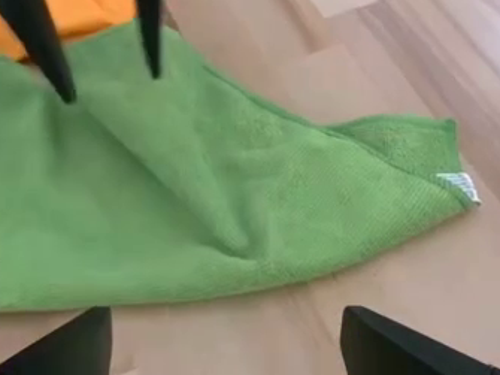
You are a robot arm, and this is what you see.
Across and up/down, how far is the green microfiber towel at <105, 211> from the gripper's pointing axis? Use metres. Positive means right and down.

[-0.059, 0.024]

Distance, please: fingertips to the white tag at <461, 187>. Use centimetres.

19.8

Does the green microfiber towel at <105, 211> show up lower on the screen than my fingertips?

no

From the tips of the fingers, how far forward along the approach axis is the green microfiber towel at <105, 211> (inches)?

6.5

